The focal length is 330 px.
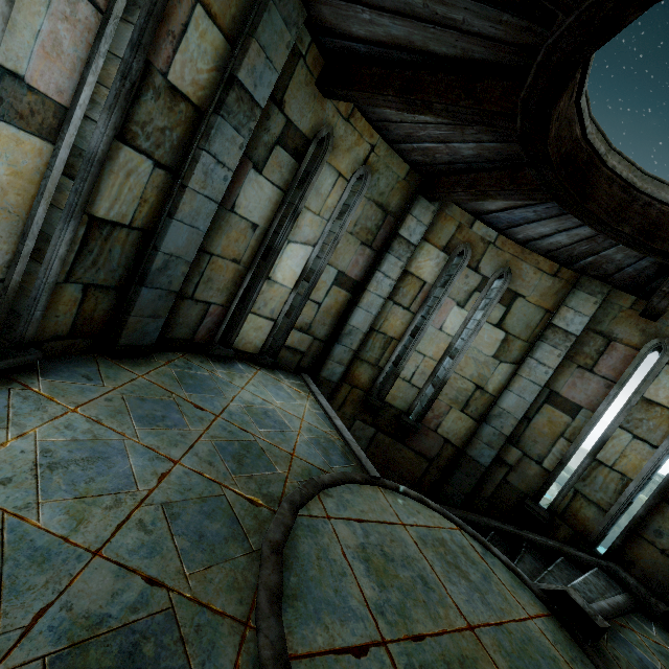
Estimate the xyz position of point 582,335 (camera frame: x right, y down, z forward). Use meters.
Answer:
(4.50, 0.01, 6.06)

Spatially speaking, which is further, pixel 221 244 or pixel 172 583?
pixel 221 244

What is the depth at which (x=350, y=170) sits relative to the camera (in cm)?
516

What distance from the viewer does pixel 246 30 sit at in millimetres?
3090

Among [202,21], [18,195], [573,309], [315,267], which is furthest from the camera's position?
[573,309]

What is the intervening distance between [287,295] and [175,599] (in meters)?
4.23

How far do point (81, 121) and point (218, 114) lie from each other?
1.21 meters

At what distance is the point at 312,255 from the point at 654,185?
420 cm

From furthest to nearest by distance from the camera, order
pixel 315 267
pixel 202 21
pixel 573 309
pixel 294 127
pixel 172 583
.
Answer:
pixel 573 309, pixel 315 267, pixel 294 127, pixel 202 21, pixel 172 583

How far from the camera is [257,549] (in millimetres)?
2420

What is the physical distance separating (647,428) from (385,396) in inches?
168

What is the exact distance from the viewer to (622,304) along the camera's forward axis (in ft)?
19.2

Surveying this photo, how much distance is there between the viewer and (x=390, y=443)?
23.3 feet

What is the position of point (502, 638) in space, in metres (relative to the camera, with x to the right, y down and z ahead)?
(1.43, 2.59, 2.85)

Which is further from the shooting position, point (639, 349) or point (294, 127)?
point (639, 349)

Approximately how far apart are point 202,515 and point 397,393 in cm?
502

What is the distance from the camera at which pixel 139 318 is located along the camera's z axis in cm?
369

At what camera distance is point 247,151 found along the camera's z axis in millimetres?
3875

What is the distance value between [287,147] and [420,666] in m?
5.20

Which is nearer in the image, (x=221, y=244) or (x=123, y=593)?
(x=123, y=593)

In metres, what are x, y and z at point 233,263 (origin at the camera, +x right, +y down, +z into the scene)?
(-1.39, -0.97, 4.59)

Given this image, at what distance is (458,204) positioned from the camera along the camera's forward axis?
606 cm

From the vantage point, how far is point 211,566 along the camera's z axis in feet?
7.00
